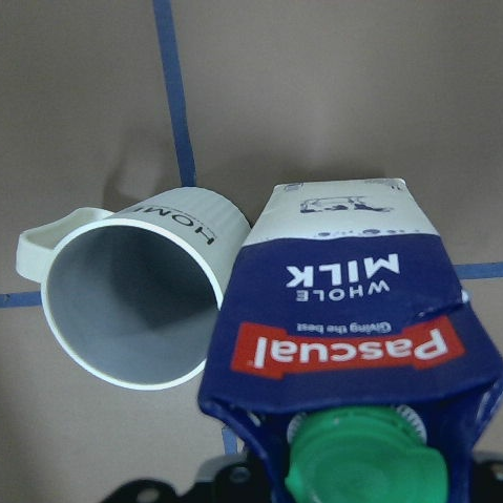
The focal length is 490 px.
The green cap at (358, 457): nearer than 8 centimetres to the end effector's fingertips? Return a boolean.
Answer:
True
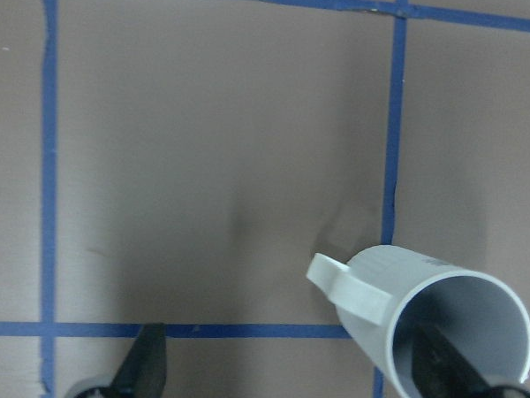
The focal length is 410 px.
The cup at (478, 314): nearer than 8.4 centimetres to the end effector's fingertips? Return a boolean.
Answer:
False
